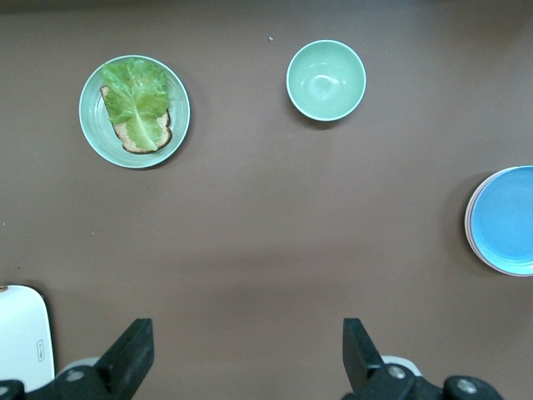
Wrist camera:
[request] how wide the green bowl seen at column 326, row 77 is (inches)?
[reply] 5.3 in
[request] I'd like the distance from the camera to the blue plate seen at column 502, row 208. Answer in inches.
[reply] 23.1 in
